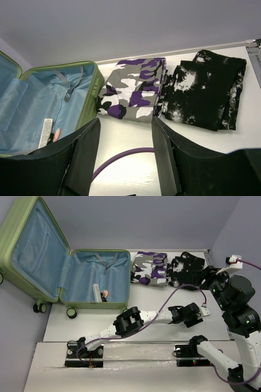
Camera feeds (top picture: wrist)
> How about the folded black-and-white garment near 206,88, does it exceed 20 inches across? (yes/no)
no
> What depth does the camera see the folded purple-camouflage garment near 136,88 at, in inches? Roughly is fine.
about 25 inches
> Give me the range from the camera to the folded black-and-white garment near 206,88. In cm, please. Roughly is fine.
about 54 centimeters
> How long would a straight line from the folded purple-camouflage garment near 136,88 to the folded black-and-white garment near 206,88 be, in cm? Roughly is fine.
about 25 centimeters
